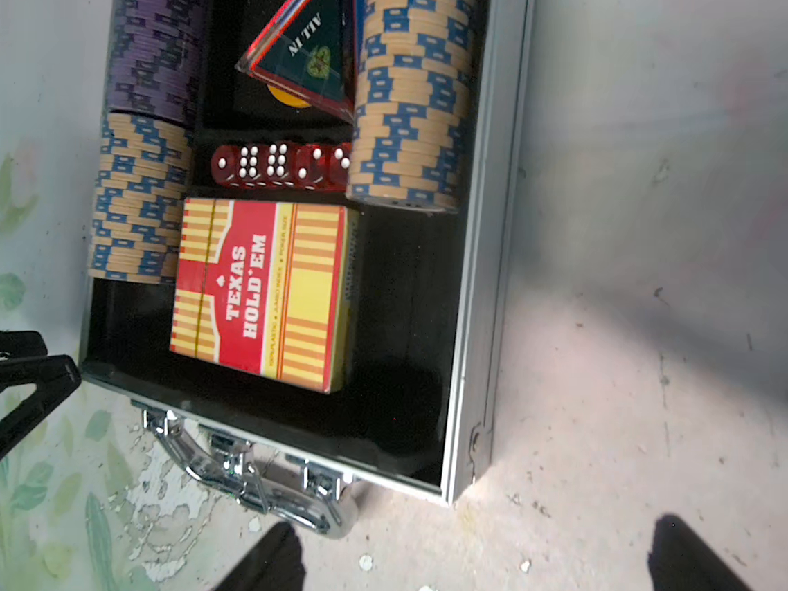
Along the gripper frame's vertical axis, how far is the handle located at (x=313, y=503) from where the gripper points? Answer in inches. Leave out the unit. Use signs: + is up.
-3.3
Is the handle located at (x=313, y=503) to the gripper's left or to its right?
left
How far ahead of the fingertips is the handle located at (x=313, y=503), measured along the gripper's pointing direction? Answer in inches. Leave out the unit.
2.8
